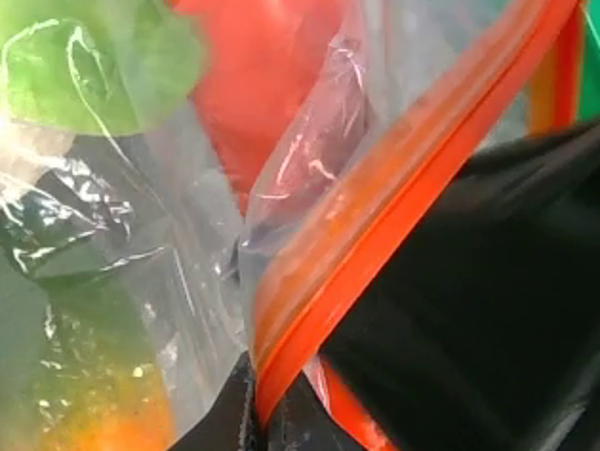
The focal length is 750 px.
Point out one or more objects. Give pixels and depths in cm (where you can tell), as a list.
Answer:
- orange-red zip strip (420, 145): 12.7 cm
- bag (60, 202)

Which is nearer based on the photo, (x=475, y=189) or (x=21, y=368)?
(x=475, y=189)

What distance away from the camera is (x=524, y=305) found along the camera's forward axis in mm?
119

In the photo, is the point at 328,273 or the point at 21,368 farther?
the point at 21,368

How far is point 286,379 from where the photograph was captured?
11.9 cm

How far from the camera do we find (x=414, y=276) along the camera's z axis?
0.142 metres

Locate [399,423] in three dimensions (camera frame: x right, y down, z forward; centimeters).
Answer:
(1.9, 3.9, 14.5)

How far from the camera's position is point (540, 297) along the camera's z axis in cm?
11.6

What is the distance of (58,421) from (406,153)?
0.173 m

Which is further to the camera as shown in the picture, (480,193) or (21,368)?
(21,368)

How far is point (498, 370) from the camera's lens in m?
0.127

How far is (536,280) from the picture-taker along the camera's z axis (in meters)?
0.116

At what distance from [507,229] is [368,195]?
2.4cm

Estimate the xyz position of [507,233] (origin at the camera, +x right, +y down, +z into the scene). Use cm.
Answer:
(3.3, 0.1, 12.0)

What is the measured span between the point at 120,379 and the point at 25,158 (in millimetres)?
94

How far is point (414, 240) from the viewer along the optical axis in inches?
5.52

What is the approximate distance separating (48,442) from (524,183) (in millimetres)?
191

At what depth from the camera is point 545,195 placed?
4.40 inches
